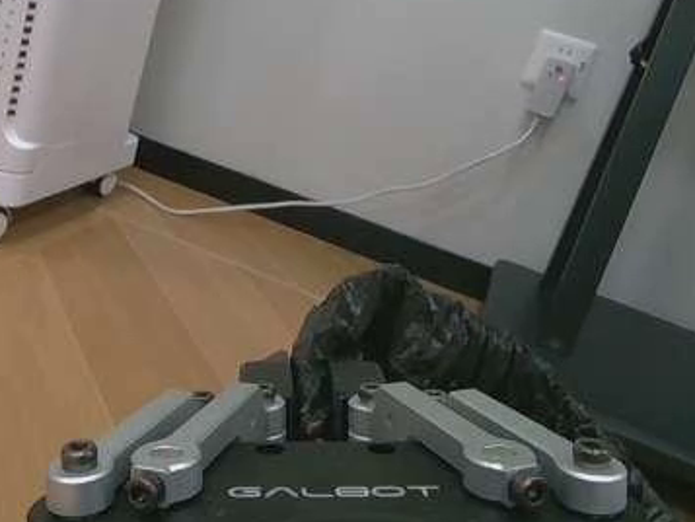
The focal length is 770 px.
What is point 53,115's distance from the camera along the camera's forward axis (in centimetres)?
87.7

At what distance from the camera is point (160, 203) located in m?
1.211

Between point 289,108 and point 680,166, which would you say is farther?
point 289,108

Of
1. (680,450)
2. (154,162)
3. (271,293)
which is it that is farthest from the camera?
(154,162)

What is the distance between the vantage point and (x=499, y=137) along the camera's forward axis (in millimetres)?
1208

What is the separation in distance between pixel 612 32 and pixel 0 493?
0.996 metres

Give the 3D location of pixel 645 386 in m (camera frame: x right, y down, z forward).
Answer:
(0.343, 0.144, 0.943)

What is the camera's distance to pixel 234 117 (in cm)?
128.6

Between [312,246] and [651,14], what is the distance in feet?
2.000

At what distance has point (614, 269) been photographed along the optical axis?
123.5 centimetres

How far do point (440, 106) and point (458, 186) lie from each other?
130 millimetres

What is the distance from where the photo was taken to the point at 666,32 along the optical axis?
2.914ft

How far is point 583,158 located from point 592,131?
1.70 inches

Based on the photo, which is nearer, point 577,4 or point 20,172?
point 20,172

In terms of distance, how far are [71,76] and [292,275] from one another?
0.429 metres

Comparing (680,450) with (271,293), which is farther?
(271,293)

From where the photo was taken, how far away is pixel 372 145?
4.106ft

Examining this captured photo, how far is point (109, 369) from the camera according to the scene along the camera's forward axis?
2.512ft

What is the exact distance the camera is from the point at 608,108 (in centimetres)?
116.4

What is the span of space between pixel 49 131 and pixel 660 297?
928 mm

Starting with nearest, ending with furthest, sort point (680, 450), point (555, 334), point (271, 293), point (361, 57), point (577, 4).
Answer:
point (680, 450) < point (555, 334) < point (271, 293) < point (577, 4) < point (361, 57)

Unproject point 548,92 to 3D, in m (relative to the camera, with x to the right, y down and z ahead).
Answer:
(0.292, -0.249, 1.144)

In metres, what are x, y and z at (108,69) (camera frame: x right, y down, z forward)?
(-0.317, -0.254, 0.975)
